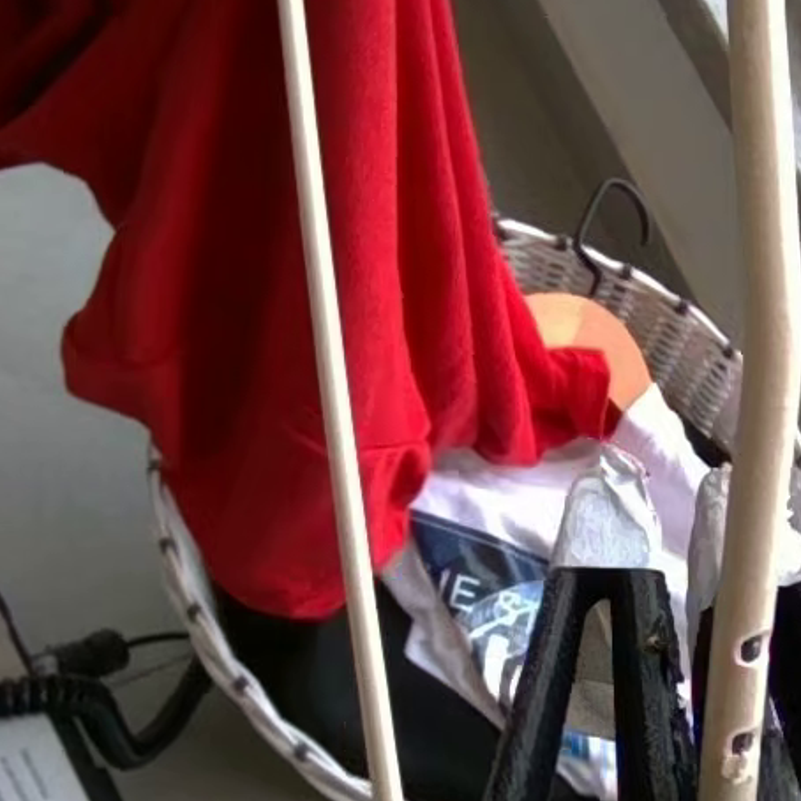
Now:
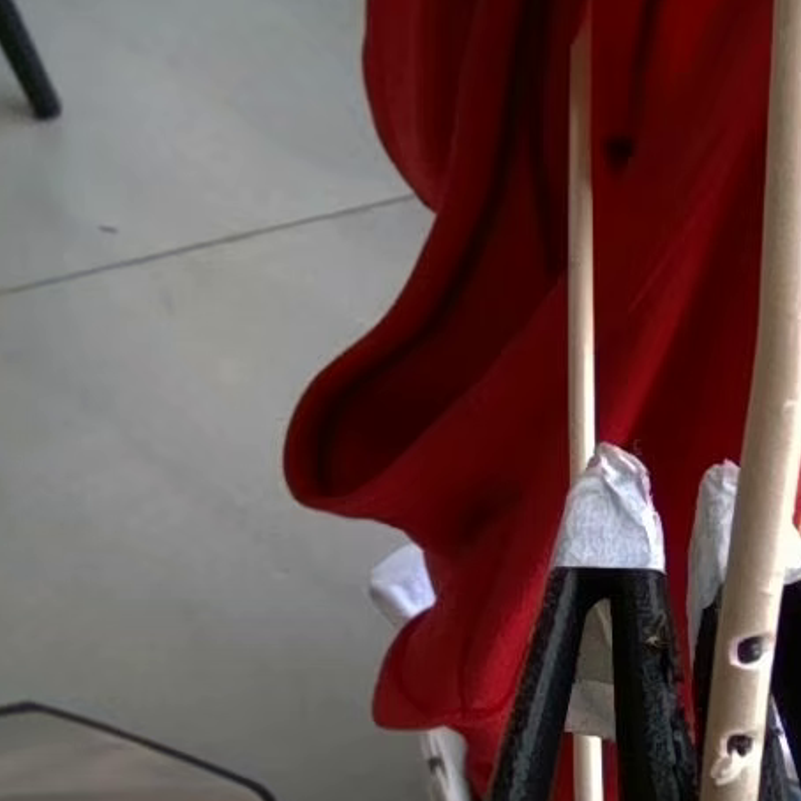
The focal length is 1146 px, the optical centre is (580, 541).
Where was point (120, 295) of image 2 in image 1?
out of view
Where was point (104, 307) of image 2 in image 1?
out of view
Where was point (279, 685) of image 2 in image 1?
[10, 494]
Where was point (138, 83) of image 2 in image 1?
out of view
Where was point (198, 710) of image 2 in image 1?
out of view
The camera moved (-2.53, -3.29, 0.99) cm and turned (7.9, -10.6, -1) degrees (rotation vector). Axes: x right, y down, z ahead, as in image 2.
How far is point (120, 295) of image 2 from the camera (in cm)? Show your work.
Same point in image 1: out of view, so can't triangulate
Estimated depth: about 105.2 cm
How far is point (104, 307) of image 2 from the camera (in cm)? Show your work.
Same point in image 1: out of view, so can't triangulate
Estimated depth: about 104.5 cm
